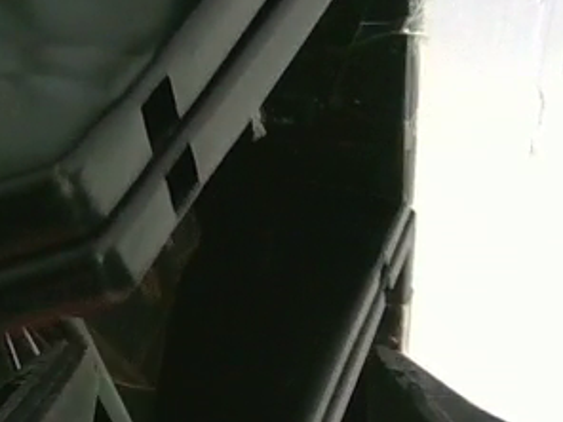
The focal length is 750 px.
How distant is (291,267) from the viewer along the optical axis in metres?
0.225

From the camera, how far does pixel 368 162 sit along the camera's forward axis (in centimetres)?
23.8

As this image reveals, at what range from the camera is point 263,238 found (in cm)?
23.3

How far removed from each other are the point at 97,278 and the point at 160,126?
2.1cm

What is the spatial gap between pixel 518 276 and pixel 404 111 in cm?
17.1

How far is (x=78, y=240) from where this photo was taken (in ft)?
0.259

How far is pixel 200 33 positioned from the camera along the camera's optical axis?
9.6cm

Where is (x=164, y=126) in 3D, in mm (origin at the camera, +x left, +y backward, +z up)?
(14, -91, 10)

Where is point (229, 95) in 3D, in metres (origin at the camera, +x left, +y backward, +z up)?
(0.007, -0.102, 0.015)

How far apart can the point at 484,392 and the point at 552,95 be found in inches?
6.00

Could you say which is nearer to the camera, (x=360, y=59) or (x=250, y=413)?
(x=250, y=413)

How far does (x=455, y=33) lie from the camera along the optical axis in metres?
0.346

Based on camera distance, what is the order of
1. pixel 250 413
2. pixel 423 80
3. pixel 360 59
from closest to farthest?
pixel 250 413
pixel 360 59
pixel 423 80

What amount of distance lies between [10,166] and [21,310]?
0.051 feet

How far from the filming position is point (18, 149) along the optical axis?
0.079m

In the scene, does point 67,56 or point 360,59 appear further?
point 360,59

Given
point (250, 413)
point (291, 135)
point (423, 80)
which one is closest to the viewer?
point (250, 413)

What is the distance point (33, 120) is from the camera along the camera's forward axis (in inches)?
3.25

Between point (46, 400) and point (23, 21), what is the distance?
59 millimetres

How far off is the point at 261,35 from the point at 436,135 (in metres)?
0.261

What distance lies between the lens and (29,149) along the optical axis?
79mm

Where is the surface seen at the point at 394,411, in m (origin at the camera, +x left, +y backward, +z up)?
(-0.020, -0.130, -0.035)

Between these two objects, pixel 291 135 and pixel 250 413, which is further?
pixel 291 135
